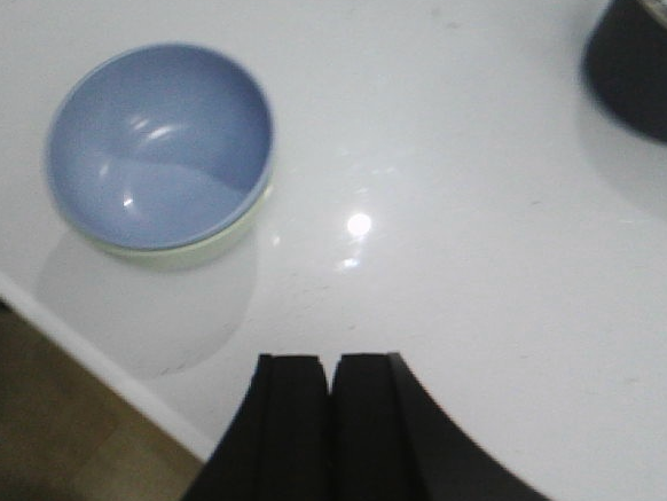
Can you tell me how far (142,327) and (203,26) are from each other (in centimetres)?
27.8

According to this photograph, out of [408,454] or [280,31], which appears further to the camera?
[280,31]

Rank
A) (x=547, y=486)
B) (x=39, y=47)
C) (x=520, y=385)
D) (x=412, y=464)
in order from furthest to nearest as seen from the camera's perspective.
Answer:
(x=39, y=47), (x=520, y=385), (x=547, y=486), (x=412, y=464)

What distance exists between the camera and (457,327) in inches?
14.39

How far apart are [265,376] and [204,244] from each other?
22.4 cm

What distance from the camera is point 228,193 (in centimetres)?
37.5

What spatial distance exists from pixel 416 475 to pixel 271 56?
0.45 metres

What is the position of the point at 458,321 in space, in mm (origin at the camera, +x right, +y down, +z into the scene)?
(81, 46, 367)

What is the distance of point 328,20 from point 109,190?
0.845ft

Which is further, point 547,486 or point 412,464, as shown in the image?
point 547,486

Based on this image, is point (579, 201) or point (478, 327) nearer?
point (478, 327)

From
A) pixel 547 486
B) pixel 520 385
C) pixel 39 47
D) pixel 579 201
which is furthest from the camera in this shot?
pixel 39 47

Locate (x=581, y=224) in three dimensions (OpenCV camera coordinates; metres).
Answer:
(0.177, -0.019, 0.411)

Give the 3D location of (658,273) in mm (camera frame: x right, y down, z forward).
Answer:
(222, 16, 395)

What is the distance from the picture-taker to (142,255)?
1.025ft

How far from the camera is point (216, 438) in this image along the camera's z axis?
323mm

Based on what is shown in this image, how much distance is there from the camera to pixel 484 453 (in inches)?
3.25

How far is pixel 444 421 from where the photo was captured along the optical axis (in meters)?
0.09

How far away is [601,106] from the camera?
470 millimetres

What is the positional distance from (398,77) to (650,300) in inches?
9.97

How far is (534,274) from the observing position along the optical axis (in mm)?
388

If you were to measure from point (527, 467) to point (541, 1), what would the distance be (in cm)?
41.7

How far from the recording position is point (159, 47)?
34.8 cm
